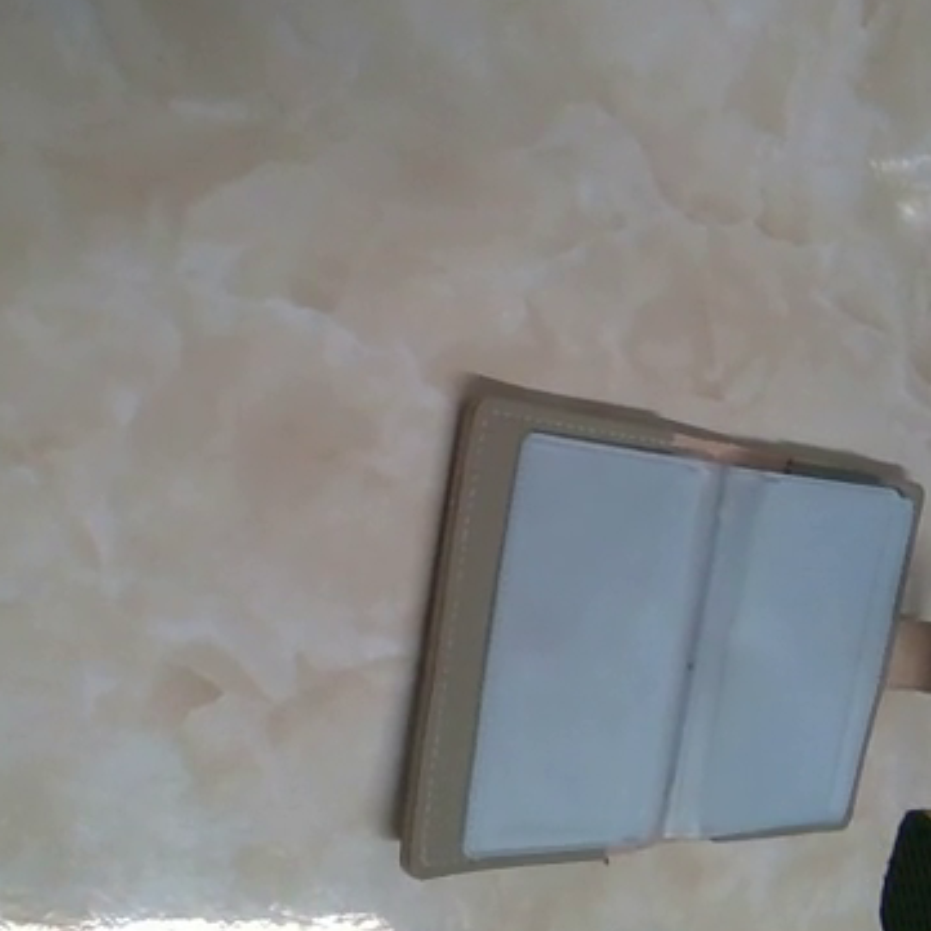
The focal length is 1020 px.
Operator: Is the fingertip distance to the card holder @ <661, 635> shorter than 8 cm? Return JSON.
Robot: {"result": false}
